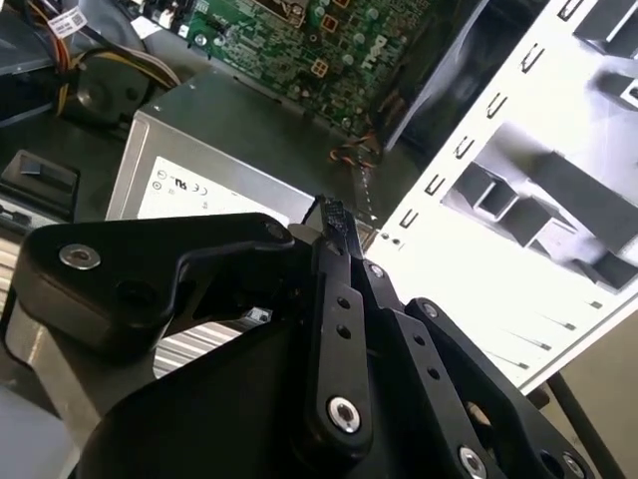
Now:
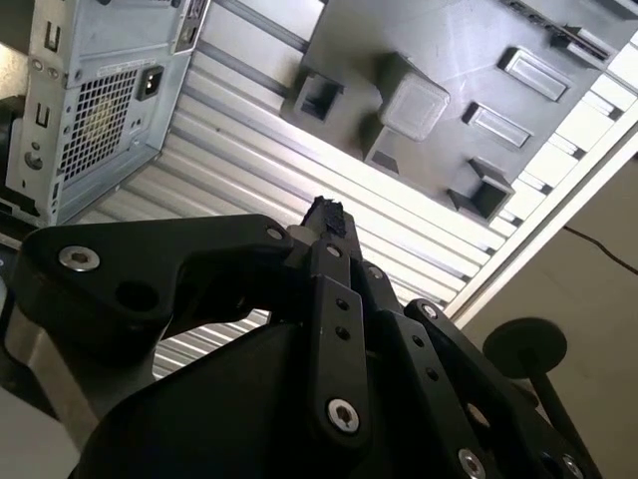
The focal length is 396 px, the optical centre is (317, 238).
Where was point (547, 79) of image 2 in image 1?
out of view
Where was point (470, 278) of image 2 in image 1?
[576, 328]
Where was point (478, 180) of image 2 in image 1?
[603, 252]
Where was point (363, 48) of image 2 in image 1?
[527, 149]
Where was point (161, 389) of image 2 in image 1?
on the gripper
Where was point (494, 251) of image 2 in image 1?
[603, 306]
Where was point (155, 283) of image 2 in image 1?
on the gripper
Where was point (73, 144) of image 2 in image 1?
hidden
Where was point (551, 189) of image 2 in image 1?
out of view
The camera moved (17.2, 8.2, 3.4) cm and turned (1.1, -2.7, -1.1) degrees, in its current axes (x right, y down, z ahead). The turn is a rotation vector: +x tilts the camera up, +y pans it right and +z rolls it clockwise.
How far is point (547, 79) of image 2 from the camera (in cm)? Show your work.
Same point in image 1: out of view, so can't triangulate
Estimated depth ≈ 30.8 cm
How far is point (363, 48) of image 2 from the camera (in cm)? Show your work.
Same point in image 1: (527, 149)
Lens distortion: small
Without the rotation = (527, 149) rotated by (-1.1, 2.7, 1.1) degrees = (552, 159)
Disparity in x = 552 − 363 = 189 px
Pixels from centre = 552 − 317 = 235 px
Depth = (focal length × move right − pixels from centre × move ahead) / disparity = (396 × 17.2 − 235 × 3.4) / 189 = (6811.2 − 799) / 189 = 6012.2 / 189 = 31.8 cm
